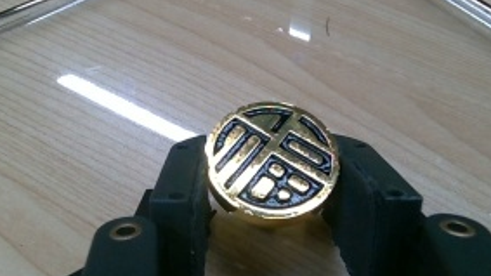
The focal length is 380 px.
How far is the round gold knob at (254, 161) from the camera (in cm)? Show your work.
Real size ~ 2.9 cm
Opposite edges: (207, 161), (337, 161)
Apparent size = 337 - 207 = 130 px
Depth = focal length * real size / apparent size = 380 * 2.9 / 130 = 8.5 cm
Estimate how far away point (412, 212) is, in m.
0.069
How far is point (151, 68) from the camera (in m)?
0.145
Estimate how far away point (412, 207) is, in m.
0.068
